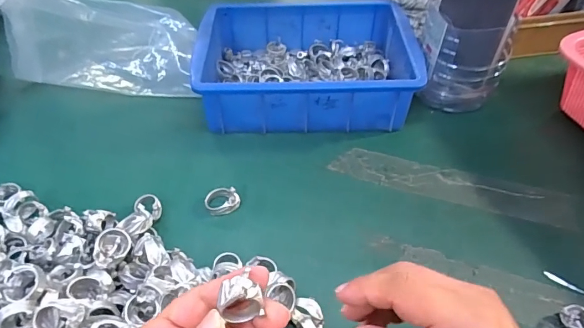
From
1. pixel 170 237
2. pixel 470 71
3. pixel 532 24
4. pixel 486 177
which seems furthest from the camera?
pixel 532 24

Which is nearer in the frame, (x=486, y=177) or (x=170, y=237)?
(x=170, y=237)

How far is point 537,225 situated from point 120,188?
1.321 feet

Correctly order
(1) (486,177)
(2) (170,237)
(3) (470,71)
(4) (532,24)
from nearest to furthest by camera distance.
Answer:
(2) (170,237) < (1) (486,177) < (3) (470,71) < (4) (532,24)

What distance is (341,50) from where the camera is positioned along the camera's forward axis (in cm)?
52.9

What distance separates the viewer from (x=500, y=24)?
43.2 cm

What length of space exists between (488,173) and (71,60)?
0.543 meters

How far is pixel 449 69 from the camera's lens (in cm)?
46.9

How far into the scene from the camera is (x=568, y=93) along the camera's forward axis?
45.1 cm

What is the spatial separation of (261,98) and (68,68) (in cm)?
31.1

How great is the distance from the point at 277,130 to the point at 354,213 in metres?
0.132

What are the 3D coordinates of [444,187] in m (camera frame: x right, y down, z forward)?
(0.150, 0.024, 0.407)

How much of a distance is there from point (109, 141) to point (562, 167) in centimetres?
48.8

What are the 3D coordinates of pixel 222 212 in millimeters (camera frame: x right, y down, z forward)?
(-66, 46, 384)

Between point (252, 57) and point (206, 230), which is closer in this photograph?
point (206, 230)

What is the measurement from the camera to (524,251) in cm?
36.1

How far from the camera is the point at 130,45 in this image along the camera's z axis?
0.591 metres

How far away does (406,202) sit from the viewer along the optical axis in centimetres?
39.4

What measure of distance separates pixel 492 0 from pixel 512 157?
16.4 centimetres

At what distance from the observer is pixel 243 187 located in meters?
0.408

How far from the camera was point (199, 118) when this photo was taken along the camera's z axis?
48.1 centimetres

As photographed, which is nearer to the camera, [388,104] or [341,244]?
[341,244]

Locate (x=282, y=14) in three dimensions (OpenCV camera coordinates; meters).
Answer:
(-0.013, -0.191, 0.520)
